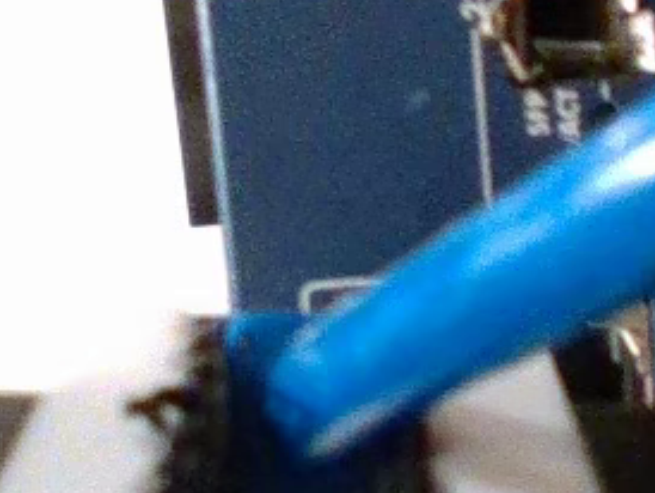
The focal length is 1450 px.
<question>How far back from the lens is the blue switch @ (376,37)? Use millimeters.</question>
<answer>118</answer>
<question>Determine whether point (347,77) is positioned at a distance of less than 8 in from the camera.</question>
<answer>yes</answer>
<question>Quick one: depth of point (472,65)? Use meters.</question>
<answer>0.118</answer>
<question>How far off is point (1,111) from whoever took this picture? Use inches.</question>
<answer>72.9</answer>
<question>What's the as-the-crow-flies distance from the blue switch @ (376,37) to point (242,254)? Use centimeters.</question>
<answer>2.1</answer>
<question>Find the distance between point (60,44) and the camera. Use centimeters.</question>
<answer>190.1</answer>
